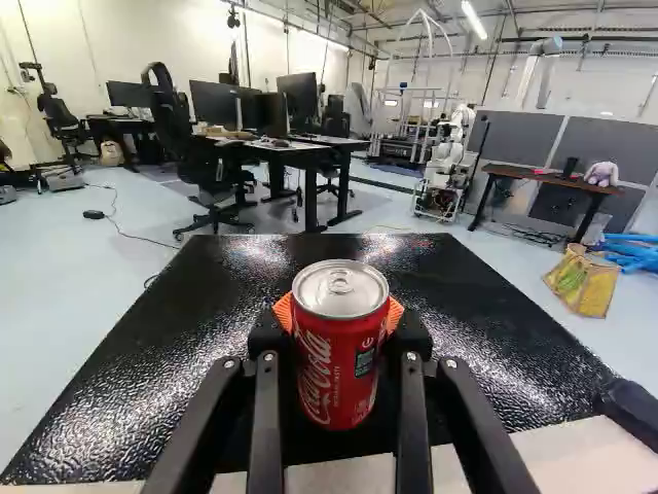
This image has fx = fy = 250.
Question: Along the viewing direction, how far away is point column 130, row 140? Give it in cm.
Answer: 423.0 cm or so.

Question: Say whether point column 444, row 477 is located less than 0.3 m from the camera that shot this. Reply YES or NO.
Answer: YES

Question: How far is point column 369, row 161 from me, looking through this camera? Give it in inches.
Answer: About 240.6 in from the camera.

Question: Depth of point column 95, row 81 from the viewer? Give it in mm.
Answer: Depth: 3979 mm.

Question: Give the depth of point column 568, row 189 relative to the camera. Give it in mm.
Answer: About 2502 mm from the camera.

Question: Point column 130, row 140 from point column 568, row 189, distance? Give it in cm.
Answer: My estimate is 642.5 cm.

